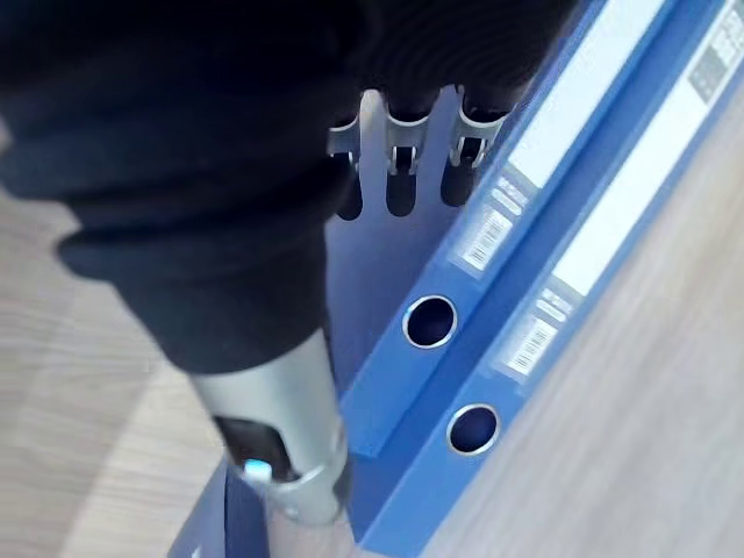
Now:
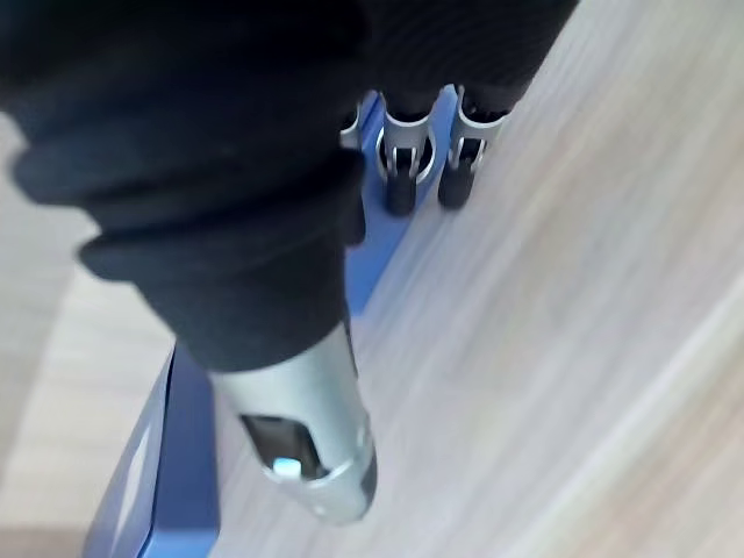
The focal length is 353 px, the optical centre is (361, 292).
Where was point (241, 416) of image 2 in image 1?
on the gripper
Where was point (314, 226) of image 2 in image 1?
on the gripper
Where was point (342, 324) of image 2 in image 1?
on the gripper
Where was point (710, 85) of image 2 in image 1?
out of view
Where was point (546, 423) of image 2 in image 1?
out of view
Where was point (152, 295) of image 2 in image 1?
on the gripper
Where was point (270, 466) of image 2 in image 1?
on the gripper
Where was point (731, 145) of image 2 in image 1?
out of view
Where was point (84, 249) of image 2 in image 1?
on the gripper
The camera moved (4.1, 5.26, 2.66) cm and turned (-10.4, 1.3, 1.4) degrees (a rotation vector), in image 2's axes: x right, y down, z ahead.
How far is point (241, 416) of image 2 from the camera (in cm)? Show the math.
Match in image 1: it moves with the camera, so can't triangulate
Depth by eye ≈ 6.7 cm
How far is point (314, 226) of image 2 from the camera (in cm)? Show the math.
Match in image 1: it moves with the camera, so can't triangulate
Depth by eye ≈ 5.3 cm
